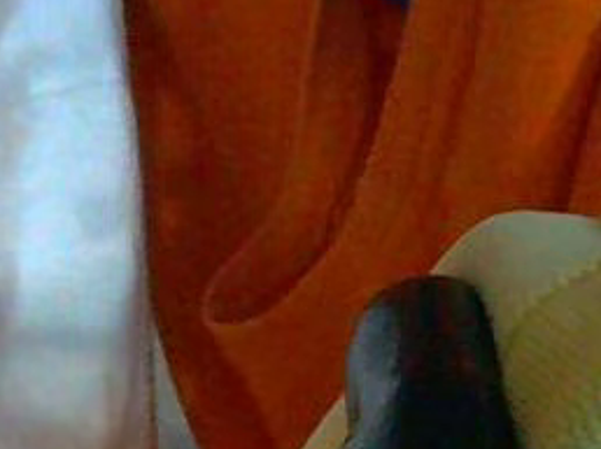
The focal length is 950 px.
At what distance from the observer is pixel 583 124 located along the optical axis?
198 mm

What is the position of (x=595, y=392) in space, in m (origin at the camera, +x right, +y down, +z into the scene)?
(0.020, 0.012, 0.062)

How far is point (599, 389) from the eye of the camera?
6.2cm

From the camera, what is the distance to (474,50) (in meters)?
0.204

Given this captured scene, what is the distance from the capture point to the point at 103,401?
25.0 centimetres

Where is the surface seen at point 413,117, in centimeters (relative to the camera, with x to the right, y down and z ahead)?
(2.7, -2.6, 22.8)

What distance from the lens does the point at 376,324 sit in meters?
0.086

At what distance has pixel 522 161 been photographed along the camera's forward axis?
7.90 inches

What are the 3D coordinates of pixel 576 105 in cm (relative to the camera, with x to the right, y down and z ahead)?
(5.8, -2.5, 19.3)

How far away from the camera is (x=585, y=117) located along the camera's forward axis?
196 mm

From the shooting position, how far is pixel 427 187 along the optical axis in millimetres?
232

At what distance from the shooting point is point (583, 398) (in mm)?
62
